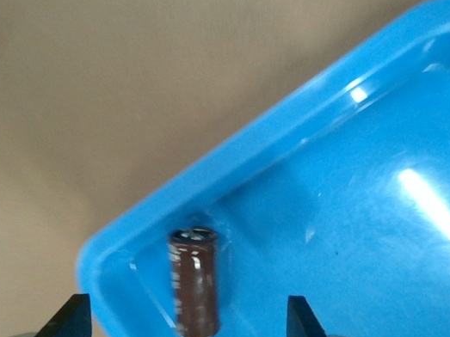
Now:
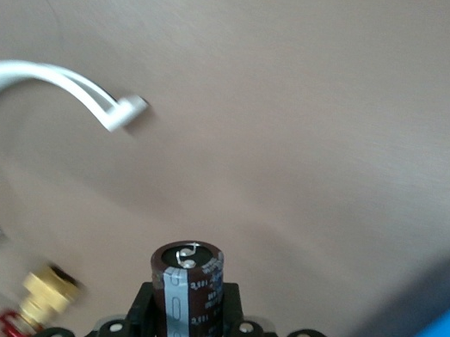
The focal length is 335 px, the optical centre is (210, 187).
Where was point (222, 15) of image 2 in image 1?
out of view
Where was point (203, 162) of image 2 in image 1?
out of view
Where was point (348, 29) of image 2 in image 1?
out of view
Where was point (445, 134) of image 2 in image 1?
out of view
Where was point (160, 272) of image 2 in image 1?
moved
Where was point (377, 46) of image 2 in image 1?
out of view
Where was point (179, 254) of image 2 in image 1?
moved
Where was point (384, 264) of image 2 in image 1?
out of view
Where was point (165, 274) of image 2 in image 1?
moved
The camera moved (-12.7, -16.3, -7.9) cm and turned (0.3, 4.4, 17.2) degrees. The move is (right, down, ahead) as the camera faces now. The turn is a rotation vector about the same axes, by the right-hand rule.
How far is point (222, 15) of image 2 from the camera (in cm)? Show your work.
In image 1: out of view, so can't triangulate
Estimated depth ≈ 21.9 cm
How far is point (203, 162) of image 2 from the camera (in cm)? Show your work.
In image 1: out of view, so can't triangulate
Estimated depth ≈ 24.7 cm
